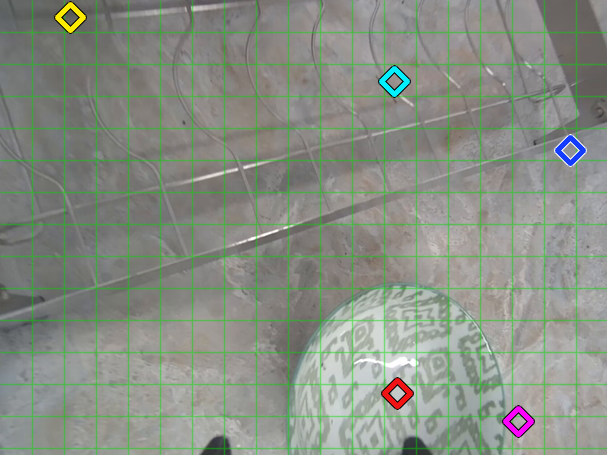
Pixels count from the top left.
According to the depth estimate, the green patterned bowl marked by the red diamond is 21.2 cm from the camera.
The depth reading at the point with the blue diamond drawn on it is 30.8 cm.
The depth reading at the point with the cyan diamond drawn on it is 27.0 cm.
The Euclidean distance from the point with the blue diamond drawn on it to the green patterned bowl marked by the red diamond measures 25.9 cm.
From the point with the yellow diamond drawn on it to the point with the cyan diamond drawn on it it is 20.9 cm.
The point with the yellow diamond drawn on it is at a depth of 21.7 cm.
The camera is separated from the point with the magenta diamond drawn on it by 24.2 cm.
